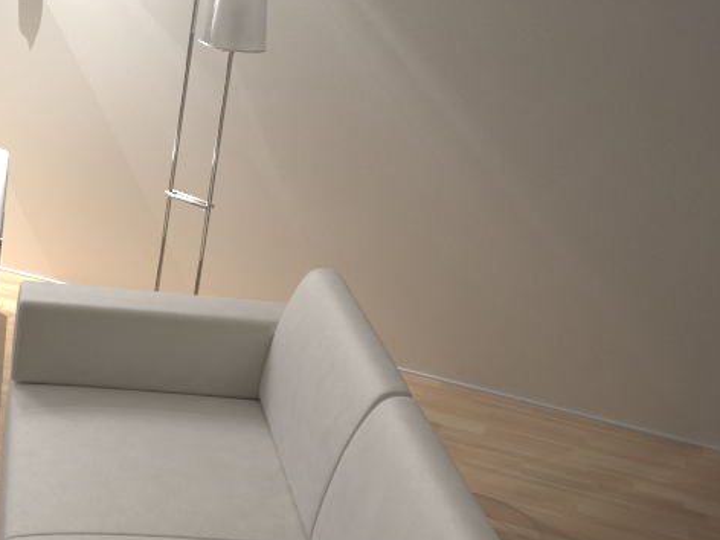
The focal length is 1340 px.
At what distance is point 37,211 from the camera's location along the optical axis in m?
4.85

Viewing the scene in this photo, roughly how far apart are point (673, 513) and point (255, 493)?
5.46ft

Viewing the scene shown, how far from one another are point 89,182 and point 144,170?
22 centimetres

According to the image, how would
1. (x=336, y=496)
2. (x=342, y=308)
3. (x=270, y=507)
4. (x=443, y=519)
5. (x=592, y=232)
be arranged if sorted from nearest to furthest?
1. (x=443, y=519)
2. (x=336, y=496)
3. (x=270, y=507)
4. (x=342, y=308)
5. (x=592, y=232)

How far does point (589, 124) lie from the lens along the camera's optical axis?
4.35 m

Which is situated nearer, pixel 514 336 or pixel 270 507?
pixel 270 507

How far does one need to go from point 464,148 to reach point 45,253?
1611mm

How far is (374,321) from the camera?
4692 millimetres

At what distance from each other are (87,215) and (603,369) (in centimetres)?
188

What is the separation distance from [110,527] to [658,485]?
83.2 inches

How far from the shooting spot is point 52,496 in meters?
2.71

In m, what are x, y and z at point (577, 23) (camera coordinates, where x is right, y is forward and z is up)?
(0.69, 4.27, 0.79)

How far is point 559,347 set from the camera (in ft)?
15.0

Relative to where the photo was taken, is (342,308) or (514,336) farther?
(514,336)

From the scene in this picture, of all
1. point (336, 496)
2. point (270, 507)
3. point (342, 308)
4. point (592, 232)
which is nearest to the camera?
point (336, 496)

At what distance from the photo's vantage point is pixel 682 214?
4374 millimetres

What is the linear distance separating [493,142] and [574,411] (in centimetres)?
95

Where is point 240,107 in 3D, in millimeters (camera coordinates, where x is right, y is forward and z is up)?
(-414, 4580, 562)

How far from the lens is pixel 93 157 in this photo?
187 inches

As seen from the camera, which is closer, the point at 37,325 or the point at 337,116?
the point at 37,325

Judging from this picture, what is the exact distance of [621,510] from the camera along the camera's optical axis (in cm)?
403

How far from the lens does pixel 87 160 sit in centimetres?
475

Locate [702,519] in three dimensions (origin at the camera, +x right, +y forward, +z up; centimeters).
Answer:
(98, 407, -71)
